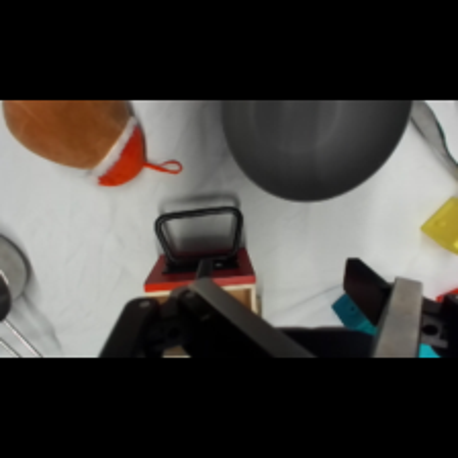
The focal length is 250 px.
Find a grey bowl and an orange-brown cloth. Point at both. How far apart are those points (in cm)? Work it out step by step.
Grey bowl: pixel (311, 144), depth ≈ 29.4 cm
Orange-brown cloth: pixel (76, 131), depth ≈ 21.1 cm
Gap across the image ≈ 22.9 cm
Depth gap = 29.4 - 21.1 = 8.3 cm
Straight-line distance = √(gap across the image² + depth gap²) = √(22.9² + 8.3²) = 24.4 cm
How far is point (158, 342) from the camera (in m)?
0.101
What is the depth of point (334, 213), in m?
0.333
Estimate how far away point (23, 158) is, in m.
0.286
